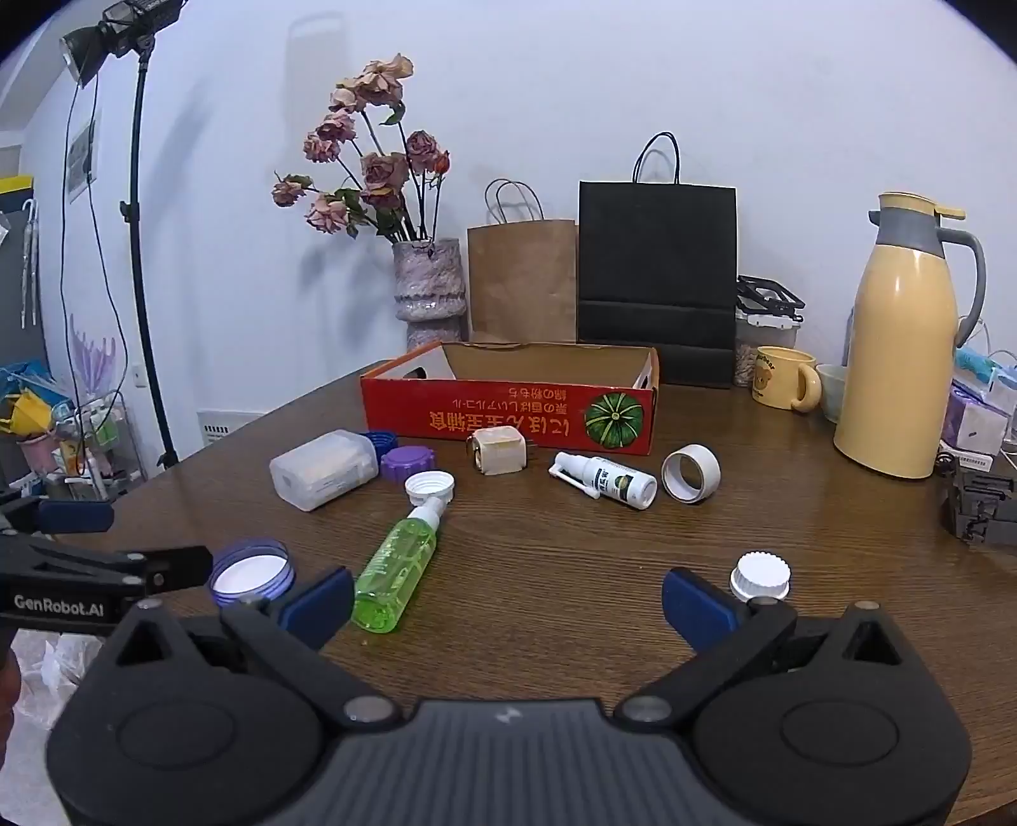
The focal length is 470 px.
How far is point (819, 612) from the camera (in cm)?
24.7
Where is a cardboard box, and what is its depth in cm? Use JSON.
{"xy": [570, 397], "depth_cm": 46.7}
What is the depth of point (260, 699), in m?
0.052
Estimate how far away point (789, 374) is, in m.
0.587
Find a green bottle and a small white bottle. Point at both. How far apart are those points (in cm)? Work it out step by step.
Green bottle: at (393, 572), depth ~ 27.2 cm
Small white bottle: at (595, 474), depth ~ 39.4 cm
Gap across the image ~ 15.1 cm
Depth gap = 39.4 - 27.2 = 12.2 cm
Distance = sqrt(gap across the image**2 + depth gap**2) = sqrt(15.1**2 + 12.2**2) = 19.4 cm
